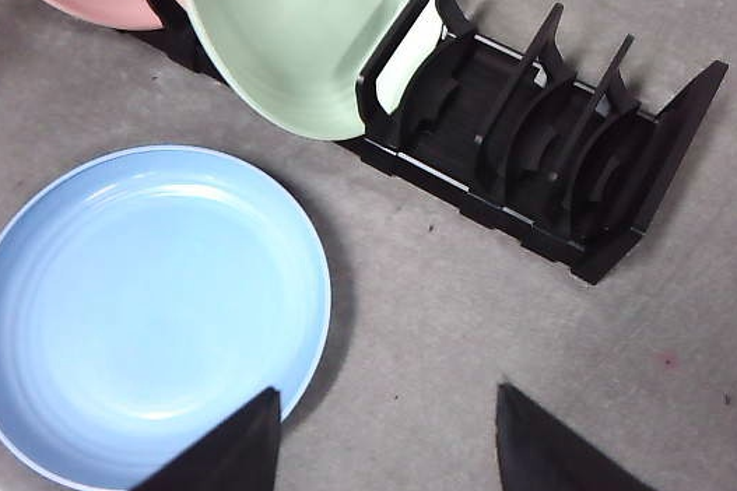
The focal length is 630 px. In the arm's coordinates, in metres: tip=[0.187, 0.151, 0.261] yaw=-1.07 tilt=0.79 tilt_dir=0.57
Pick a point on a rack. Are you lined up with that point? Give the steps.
Rack: pixel (527, 147)
Going straight down, the gripper lands at: (411, 487)
Error right in the image ≈ 0.075 m
Error up in the image ≈ 0.200 m
Image right, in the arm's axes = (cos(yaw), sin(yaw)) = (cos(-1.07), sin(-1.07)) = (0.480, -0.877)
Image up, in the arm's axes = (-sin(yaw), cos(yaw)) = (0.877, 0.480)
Move = error right * image right + error up * image up = 0.075 * (0.480, -0.877) + 0.200 * (0.877, 0.480) = (0.211, 0.030) m
Target = tip + move = (0.187, 0.151) + (0.211, 0.030) = (0.398, 0.181) m
Distance to move = sqrt(0.211^2 + 0.030^2) = 0.213 m
Lined up (within 0.02 m)? 0.213 >= 0.02, so no
